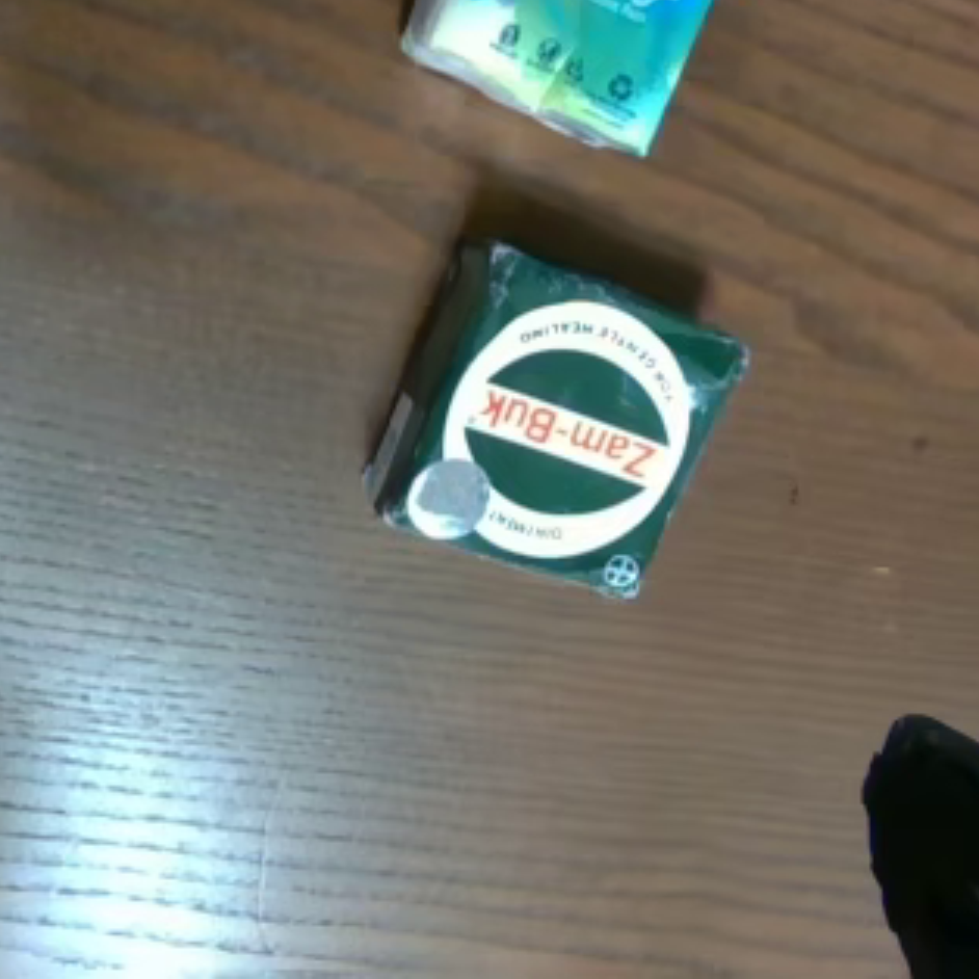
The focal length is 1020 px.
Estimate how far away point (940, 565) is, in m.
0.28
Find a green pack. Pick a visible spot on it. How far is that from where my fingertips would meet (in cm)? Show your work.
Where the fingertips would meet: at (362, 778), depth ≈ 9.5 cm
Green pack: at (569, 385), depth ≈ 20.9 cm
Forward = object depth - fingertip depth = 20.9 - 9.5 = 11.4 cm
Right of the fingertips ≈ 4.1 cm
Down from the fingertips ≈ -4.1 cm
Straight-line distance = sqrt(forward^2 + right^2 + down^2) = sqrt(11.4^2 + 4.1^2 + (-4.1)^2) = 12.8 cm
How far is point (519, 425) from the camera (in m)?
0.21
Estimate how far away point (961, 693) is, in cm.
28.9
